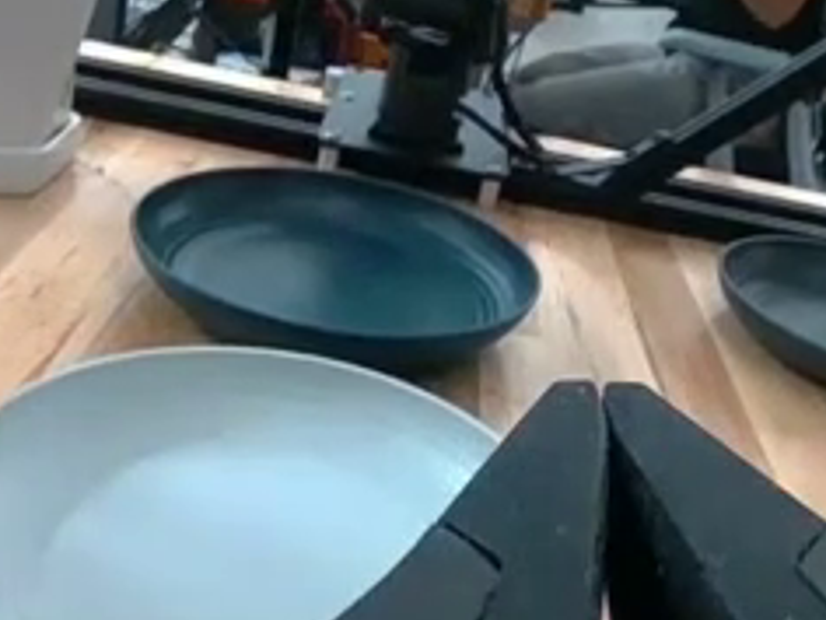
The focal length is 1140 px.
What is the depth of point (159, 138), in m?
0.752
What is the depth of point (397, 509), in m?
0.422
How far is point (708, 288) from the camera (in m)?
0.717
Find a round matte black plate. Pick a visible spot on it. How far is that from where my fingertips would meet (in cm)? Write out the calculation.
Where the fingertips would meet: at (613, 435), depth ≈ 11.0 cm
Round matte black plate: at (348, 267), depth ≈ 61.2 cm
Forward = object depth - fingertip depth = 61.2 - 11.0 = 50.2 cm
Right of the fingertips ≈ -9.6 cm
Down from the fingertips ≈ -0.3 cm
Distance = sqrt(forward^2 + right^2 + down^2) = sqrt(50.2^2 + (-9.6)^2 + (-0.3)^2) = 51.1 cm
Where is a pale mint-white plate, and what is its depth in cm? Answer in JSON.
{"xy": [194, 492], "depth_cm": 40.7}
